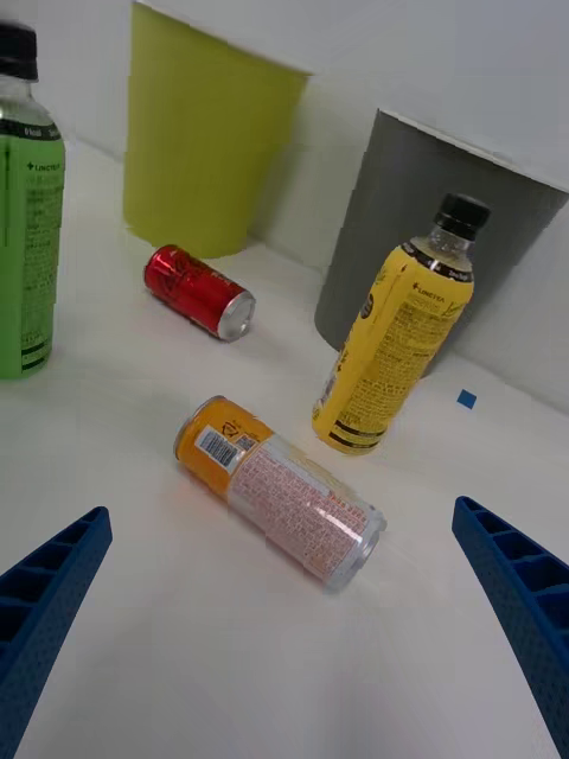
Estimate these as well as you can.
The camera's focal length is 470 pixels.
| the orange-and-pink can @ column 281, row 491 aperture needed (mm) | 53 |
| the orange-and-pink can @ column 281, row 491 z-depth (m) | 0.266 |
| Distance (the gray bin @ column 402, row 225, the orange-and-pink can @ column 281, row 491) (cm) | 27.4 |
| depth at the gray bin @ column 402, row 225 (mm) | 416 |
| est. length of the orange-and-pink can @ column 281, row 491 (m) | 0.132 |
